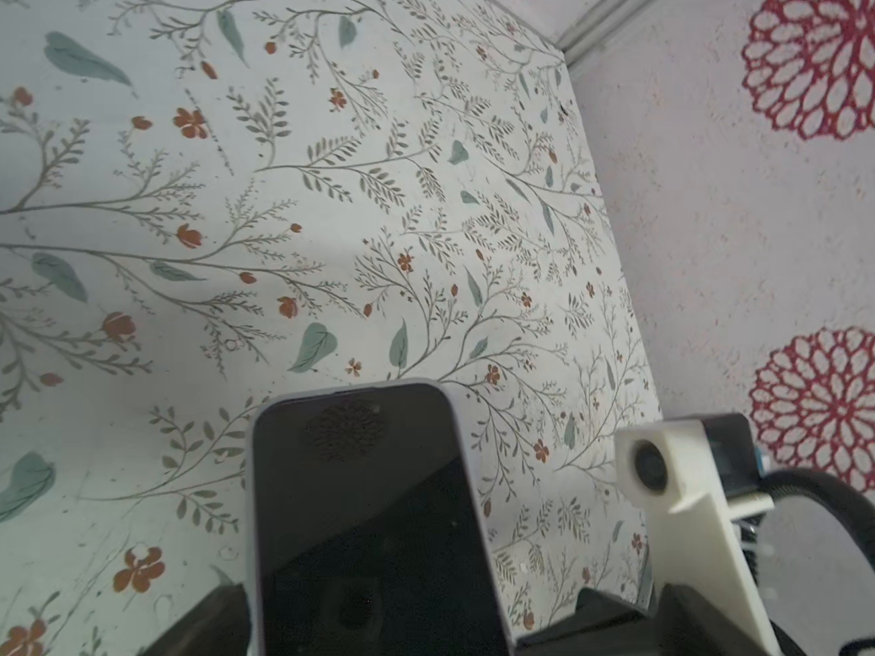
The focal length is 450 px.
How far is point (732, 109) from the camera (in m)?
0.55
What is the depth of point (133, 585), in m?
0.18
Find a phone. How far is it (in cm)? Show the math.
Position in the image: (386, 648)
Edges: (251, 578), (490, 569)
Span in pixels = √((490 - 251)² + (578 - 569)²) = 239 px
Physical span ≈ 7.7 cm
Depth = focal length · physical span / span in pixels = 450 · 7.7 / 239 = 14.5 cm
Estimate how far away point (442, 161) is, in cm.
37.6
